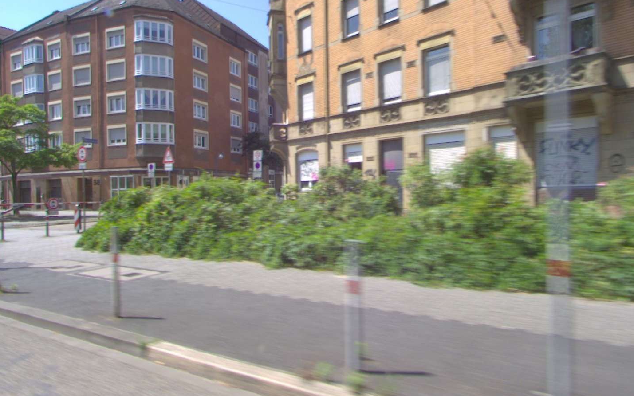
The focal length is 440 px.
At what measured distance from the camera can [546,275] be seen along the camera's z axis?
572 centimetres

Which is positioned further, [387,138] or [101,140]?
[101,140]

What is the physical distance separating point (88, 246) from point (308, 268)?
6552 mm

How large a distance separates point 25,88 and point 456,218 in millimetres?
49126

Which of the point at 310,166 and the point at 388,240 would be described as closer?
the point at 388,240

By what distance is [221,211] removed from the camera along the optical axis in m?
9.96

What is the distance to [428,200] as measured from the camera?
989 cm

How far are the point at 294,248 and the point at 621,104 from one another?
1053 centimetres

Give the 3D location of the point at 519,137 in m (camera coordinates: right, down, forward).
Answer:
(6.67, -1.91, 14.16)

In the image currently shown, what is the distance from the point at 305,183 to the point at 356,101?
5214mm

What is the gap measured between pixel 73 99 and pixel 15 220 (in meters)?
18.7

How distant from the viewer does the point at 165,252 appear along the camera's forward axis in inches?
380

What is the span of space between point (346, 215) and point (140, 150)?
30.1m

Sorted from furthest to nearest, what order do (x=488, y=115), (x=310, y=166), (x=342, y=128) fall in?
(x=310, y=166), (x=342, y=128), (x=488, y=115)

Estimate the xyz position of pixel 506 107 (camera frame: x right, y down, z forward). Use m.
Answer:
(6.05, -2.77, 13.71)

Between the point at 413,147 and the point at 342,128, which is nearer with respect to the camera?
the point at 413,147

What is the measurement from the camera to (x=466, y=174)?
8.75m

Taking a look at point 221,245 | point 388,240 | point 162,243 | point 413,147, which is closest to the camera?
point 388,240

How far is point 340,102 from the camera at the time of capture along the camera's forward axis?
20.9 m

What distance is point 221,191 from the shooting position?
37.5ft

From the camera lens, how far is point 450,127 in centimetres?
1652

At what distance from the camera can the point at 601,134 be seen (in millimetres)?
12641

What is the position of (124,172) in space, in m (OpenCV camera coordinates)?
(-15.45, -2.01, 35.33)
